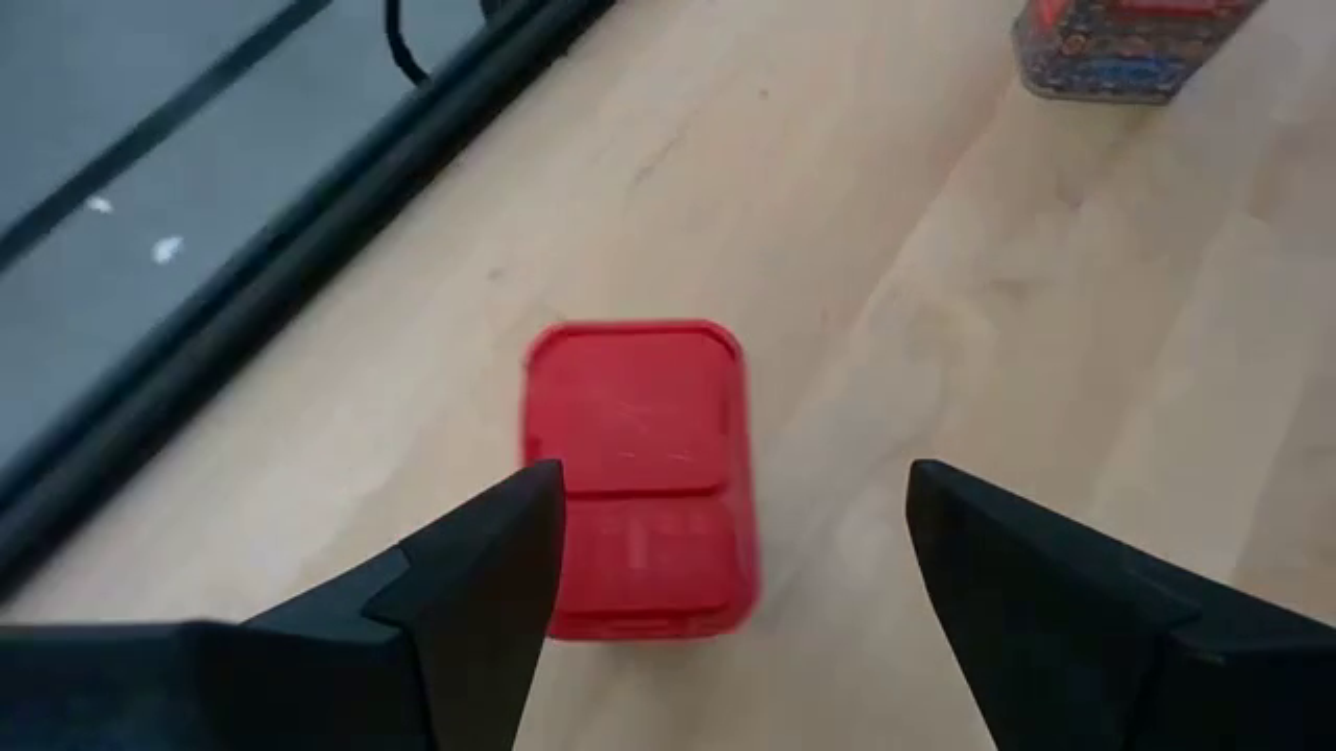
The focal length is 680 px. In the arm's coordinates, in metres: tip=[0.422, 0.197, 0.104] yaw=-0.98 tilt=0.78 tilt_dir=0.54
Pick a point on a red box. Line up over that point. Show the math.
Red box: at (637, 384)
Going straight down, the gripper lands at: (722, 529)
Offset right in the image: about -0.017 m
Offset up in the image: about 0.029 m
Image right, in the arm's axes = (cos(yaw), sin(yaw)) = (cos(-0.98), sin(-0.98)) = (0.557, -0.830)
Image up, in the arm's axes = (-sin(yaw), cos(yaw)) = (0.830, 0.557)
Move = offset right * image right + offset up * image up = -0.017 * (0.557, -0.830) + 0.029 * (0.830, 0.557) = (0.015, 0.030) m
Goal = tip + move = (0.422, 0.197) + (0.015, 0.030) = (0.437, 0.227) m
Distance to move = sqrt(0.015^2 + 0.030^2) = 0.034 m
Already lined up (within 0.02 m)? 0.034 >= 0.02, so no
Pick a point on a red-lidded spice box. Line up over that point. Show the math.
Red-lidded spice box: at (1111, 51)
Going straight down, the gripper lands at: (722, 529)
Offset right in the image: about 0.160 m
Offset up in the image: about 0.192 m
Image right, in the arm's axes = (cos(yaw), sin(yaw)) = (cos(-0.98), sin(-0.98)) = (0.557, -0.830)
Image up, in the arm's axes = (-sin(yaw), cos(yaw)) = (0.830, 0.557)
Move = offset right * image right + offset up * image up = 0.160 * (0.557, -0.830) + 0.192 * (0.830, 0.557) = (0.248, -0.026) m
Goal = tip + move = (0.422, 0.197) + (0.248, -0.026) = (0.670, 0.171) m
Distance to move = sqrt(0.248^2 + (-0.026)^2) = 0.249 m
Already lined up (within 0.02 m)? 0.249 >= 0.02, so no
